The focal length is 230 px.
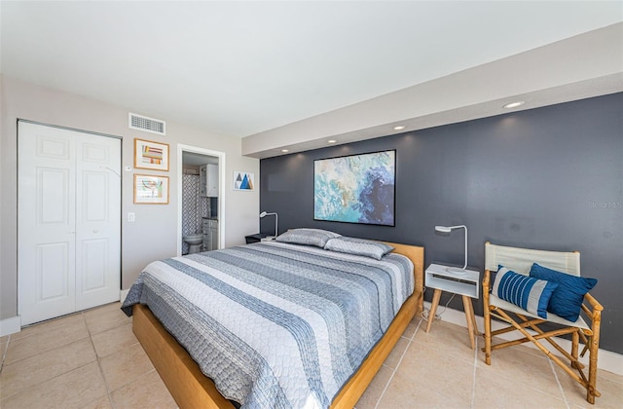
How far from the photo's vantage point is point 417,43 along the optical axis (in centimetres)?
171

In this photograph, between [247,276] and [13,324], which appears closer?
[247,276]

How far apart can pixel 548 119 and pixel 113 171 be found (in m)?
4.68

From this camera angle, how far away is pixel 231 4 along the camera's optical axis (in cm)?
139

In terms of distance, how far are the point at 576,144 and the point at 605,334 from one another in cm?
155

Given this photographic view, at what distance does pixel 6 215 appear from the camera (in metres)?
2.20

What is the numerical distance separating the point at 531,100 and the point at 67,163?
15.3 ft

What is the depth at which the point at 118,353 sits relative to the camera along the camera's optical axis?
6.45 feet

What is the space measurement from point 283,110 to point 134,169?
2.11 meters

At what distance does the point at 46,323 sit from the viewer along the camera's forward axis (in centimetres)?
241

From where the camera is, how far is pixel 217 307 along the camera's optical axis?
1.40 metres

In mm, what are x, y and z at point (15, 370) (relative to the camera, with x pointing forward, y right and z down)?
(1749, -2269, 1271)

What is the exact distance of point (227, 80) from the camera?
225cm

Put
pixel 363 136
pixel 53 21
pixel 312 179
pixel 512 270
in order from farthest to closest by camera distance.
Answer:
pixel 312 179, pixel 363 136, pixel 512 270, pixel 53 21

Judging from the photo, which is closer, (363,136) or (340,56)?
(340,56)

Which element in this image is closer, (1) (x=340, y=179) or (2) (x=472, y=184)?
(2) (x=472, y=184)

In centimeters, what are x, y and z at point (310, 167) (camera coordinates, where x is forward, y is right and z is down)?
(375, -2, -62)

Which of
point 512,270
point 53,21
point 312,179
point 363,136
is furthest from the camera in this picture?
point 312,179

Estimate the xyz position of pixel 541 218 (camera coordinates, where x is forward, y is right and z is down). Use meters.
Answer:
(2.06, 2.07, 0.13)

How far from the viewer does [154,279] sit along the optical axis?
1.96m

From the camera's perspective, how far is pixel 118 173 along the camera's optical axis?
2900mm

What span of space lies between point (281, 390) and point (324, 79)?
7.81 ft

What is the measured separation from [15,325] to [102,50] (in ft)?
9.02
